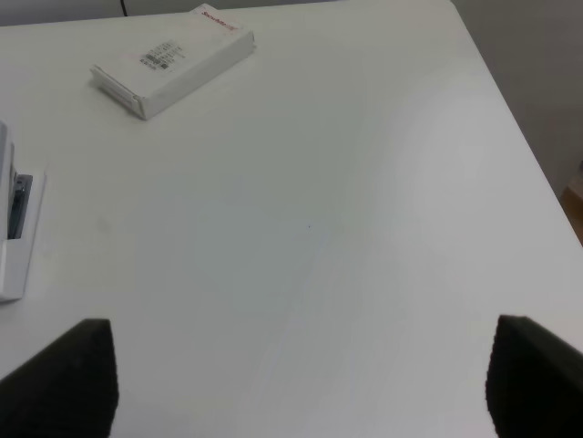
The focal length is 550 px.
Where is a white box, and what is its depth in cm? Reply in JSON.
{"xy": [174, 59], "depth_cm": 54.8}
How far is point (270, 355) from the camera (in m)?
0.397
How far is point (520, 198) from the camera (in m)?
0.488
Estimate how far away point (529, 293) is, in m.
0.430
